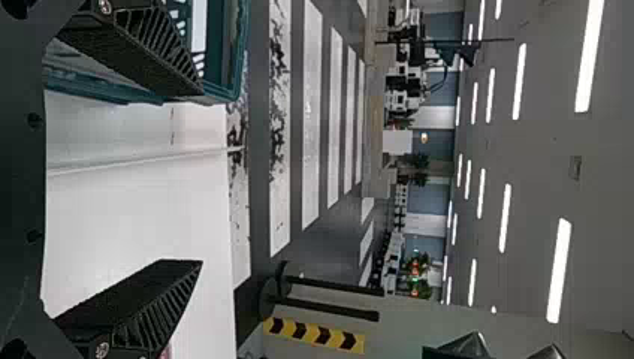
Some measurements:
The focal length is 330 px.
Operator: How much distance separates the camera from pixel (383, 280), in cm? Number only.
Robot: 911.0
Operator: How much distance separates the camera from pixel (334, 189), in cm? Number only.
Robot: 443.1
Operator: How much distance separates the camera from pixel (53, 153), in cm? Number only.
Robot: 31.8
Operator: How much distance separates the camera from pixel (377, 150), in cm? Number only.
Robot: 736.3
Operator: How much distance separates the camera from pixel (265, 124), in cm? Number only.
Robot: 237.6
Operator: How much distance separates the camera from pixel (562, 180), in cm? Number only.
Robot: 366.4
